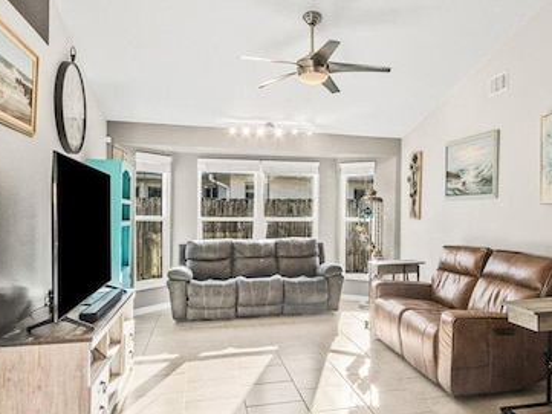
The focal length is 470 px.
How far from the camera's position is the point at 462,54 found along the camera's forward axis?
4.48 m

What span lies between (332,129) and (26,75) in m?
3.96

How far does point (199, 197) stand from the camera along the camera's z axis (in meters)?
7.14

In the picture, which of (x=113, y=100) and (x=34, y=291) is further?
(x=113, y=100)

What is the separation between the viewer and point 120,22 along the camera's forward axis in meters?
4.02

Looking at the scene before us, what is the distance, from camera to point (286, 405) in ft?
10.2

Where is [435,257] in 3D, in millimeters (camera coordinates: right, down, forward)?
(1981, 627, 5606)

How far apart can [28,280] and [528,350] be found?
3.40 m

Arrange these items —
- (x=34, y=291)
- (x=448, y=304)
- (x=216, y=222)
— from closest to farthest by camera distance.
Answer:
(x=34, y=291) → (x=448, y=304) → (x=216, y=222)

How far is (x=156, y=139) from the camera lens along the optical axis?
6340 mm

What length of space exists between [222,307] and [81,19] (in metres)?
3.28

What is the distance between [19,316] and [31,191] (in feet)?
2.66

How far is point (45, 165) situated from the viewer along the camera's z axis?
11.9ft

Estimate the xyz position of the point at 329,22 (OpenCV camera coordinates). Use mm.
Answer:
(466, -1536, 3980)

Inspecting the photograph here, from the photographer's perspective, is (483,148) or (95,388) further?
(483,148)

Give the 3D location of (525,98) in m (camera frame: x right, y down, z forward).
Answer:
(2.20, -0.96, 3.93)

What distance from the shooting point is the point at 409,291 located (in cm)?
460

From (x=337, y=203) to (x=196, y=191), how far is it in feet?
6.97

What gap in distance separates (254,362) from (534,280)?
2375mm

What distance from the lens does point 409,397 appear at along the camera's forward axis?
3143 millimetres

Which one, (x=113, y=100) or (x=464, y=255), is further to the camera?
(x=113, y=100)

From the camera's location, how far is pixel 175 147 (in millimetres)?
6514

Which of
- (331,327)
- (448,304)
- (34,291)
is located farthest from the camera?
(331,327)
